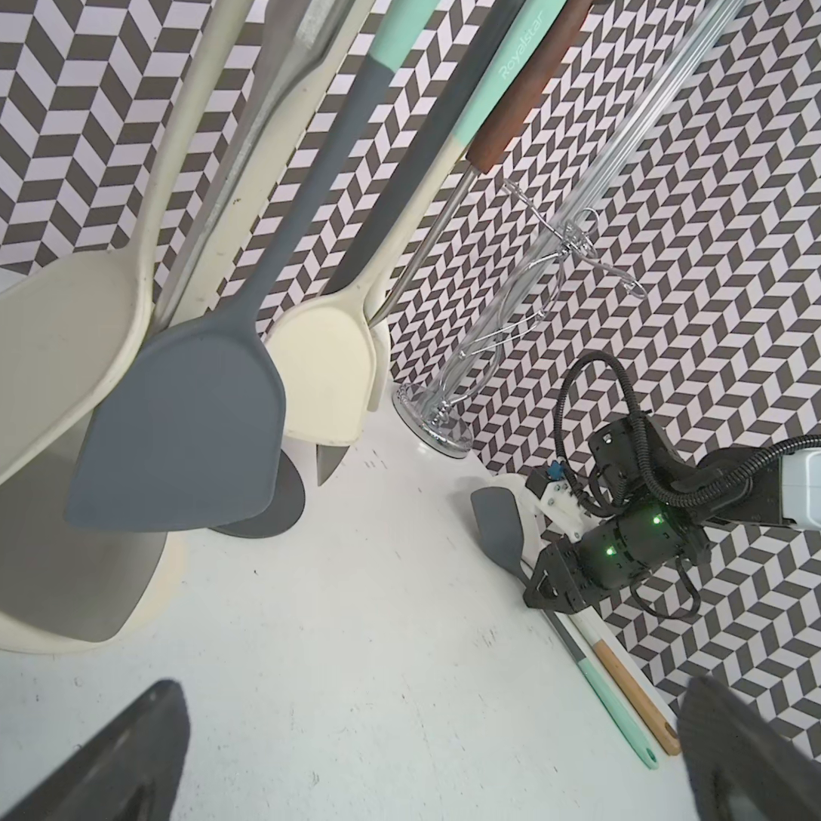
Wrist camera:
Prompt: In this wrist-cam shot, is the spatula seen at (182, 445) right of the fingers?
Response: no

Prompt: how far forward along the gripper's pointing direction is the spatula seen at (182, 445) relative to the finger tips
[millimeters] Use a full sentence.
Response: In the pointing direction, the distance still to close between the jaws and the spatula seen at (182, 445) is 136 millimeters.

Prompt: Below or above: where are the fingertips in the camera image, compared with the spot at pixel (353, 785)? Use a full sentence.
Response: In the camera image, the fingertips are above the spot at pixel (353, 785).

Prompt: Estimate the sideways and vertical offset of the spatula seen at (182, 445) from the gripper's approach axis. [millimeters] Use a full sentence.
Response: In the gripper's frame, pointing the fingers straight at the spatula seen at (182, 445) calls for a shift of 104 millimeters left and 34 millimeters down.

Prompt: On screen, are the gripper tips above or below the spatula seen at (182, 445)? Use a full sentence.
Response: In the image, the gripper tips are below the spatula seen at (182, 445).

